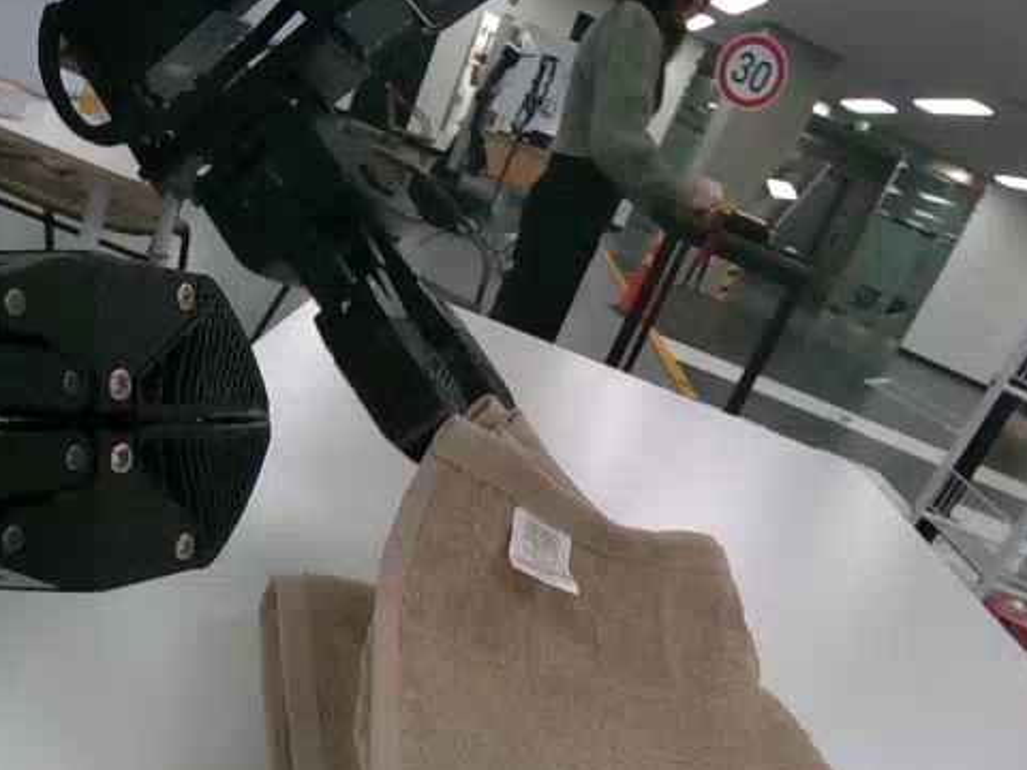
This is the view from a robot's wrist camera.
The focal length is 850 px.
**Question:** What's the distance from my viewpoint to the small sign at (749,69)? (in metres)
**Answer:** 5.051 metres from the camera.

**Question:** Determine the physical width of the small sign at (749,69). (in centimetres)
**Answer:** Somewhere near 43.0 centimetres.

